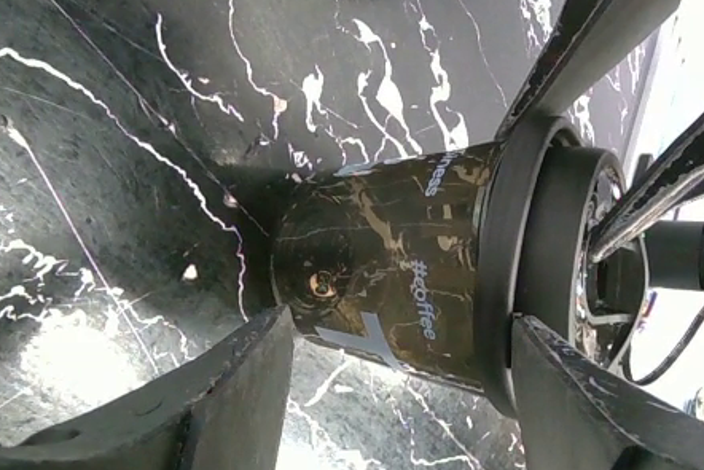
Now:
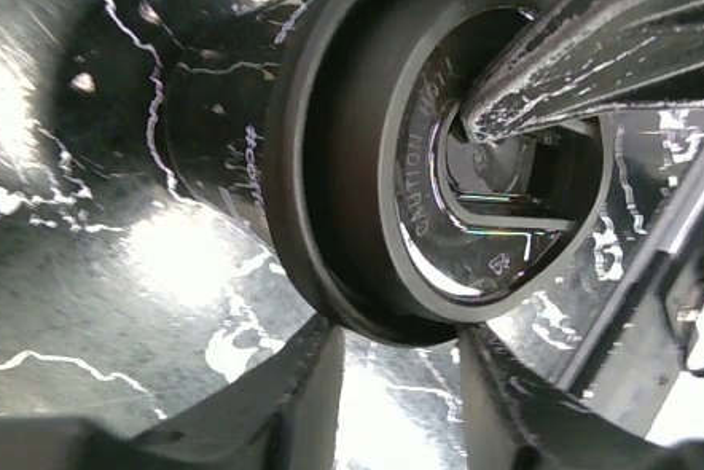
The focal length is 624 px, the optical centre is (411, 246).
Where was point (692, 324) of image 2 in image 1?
[626, 341]
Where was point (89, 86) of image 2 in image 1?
[195, 275]
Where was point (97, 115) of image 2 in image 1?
[203, 297]
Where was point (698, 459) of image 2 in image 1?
on the gripper
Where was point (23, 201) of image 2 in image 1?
hidden
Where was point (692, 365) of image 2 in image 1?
[630, 375]
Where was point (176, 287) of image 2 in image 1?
hidden
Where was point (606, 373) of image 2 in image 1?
hidden
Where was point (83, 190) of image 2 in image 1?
hidden
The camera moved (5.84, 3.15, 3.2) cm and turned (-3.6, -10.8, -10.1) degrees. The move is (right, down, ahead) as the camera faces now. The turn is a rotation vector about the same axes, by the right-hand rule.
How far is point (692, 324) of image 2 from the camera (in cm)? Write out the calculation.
Match in image 1: (626, 341)
Lens distortion: small
Without the rotation = (626, 341) rotated by (3.6, 10.8, 10.1) degrees = (746, 357)
Disparity in x = 746 − 692 = 54 px
Pixels from centre = 746 − 411 = 335 px
Depth = (focal length × move right − pixels from centre × move ahead) ÷ disparity = (624 × 5.84 − 335 × 3.2) ÷ 54 = (3644.16 − 1072) ÷ 54 = 2572.16 ÷ 54 = 47.6 cm
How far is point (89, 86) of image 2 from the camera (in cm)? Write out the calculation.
Match in image 1: (195, 275)
Lens distortion: small
Without the rotation = (195, 275) rotated by (3.6, 10.8, 10.1) degrees = (321, 209)
Disparity in x = 321 − 89 = 232 px
Pixels from centre = 321 − 411 = -90 px
Depth = (focal length × move right − pixels from centre × move ahead) ÷ disparity = (624 × 5.84 − (-90) × 3.2) ÷ 232 = (3644.16 − (-288)) ÷ 232 = 3932.16 ÷ 232 = 16.9 cm
